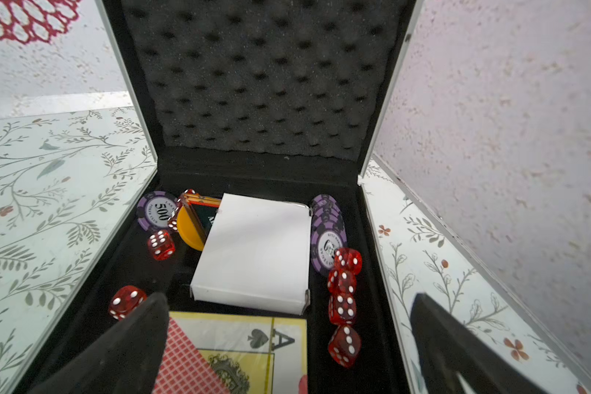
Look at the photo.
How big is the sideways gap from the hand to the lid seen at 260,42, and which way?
2.4 centimeters to the left.
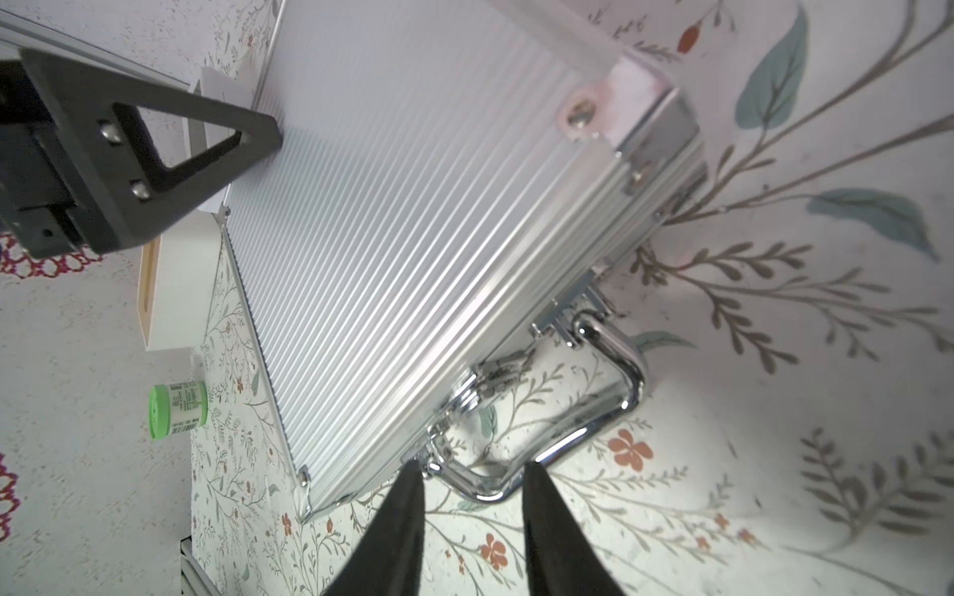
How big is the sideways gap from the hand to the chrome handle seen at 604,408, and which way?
5.2 centimeters to the right.
